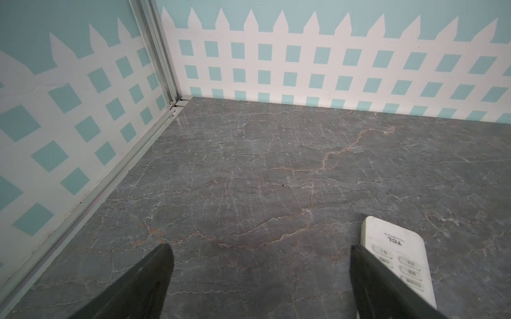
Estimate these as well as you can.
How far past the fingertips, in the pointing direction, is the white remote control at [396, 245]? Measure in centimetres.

Estimated 6.2 cm.

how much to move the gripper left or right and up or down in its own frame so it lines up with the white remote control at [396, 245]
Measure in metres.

The gripper should go 0.143 m right and 0.073 m down.

